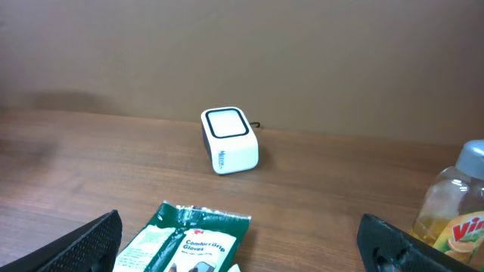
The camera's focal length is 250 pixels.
| the yellow bottle @ 454,211 forward separation from the jaw tips along the approach axis | 10.6 centimeters. |
| the yellow bottle @ 454,211 L/R of the gripper | Right. |
